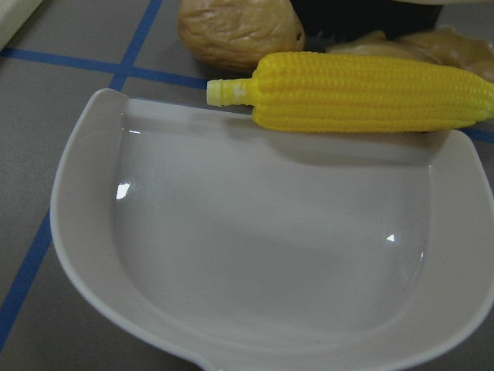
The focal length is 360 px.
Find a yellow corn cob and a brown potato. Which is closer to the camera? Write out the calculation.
Yellow corn cob: pixel (297, 90), depth: about 20.3 cm
Brown potato: pixel (228, 34), depth: about 23.3 cm
Depths: 20.3 < 23.3
Closer: yellow corn cob
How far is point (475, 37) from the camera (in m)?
0.311
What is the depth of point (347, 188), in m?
0.230
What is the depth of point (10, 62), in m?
0.271
